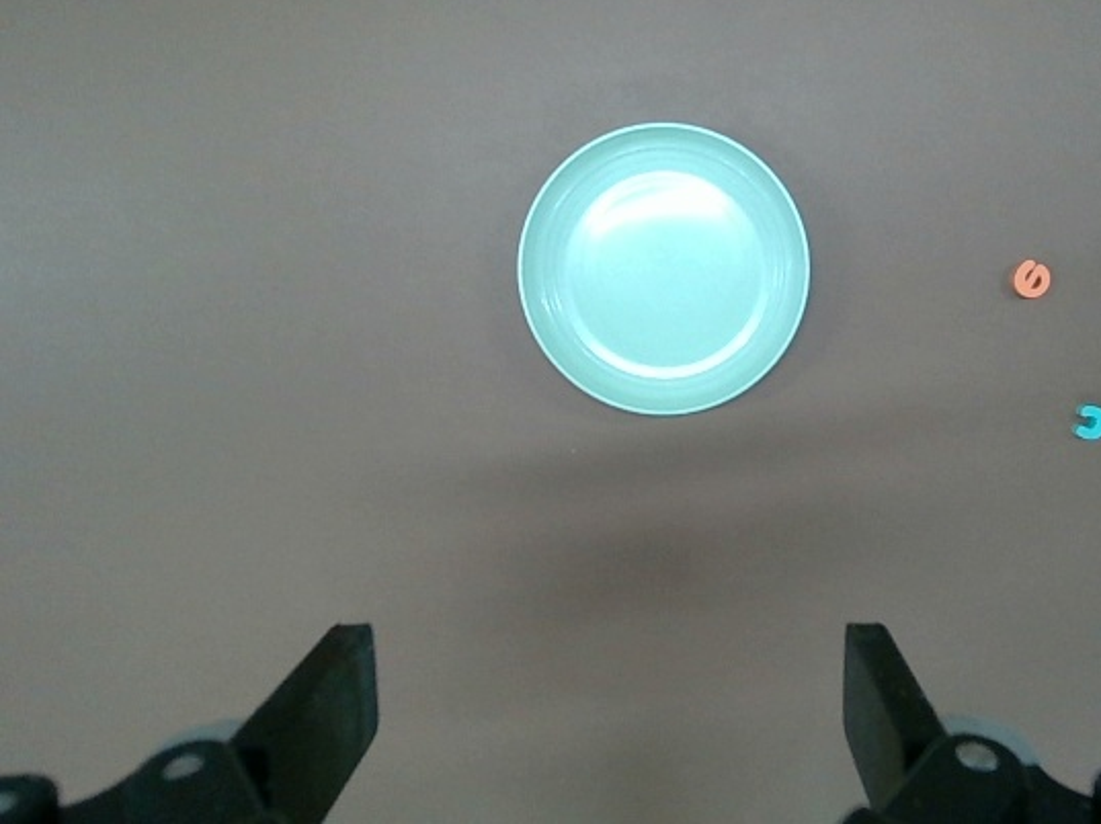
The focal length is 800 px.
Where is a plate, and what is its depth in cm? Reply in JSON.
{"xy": [663, 244], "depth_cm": 55.4}
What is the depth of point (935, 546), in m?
0.58
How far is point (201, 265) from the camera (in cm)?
56.0
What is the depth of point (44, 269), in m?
0.56
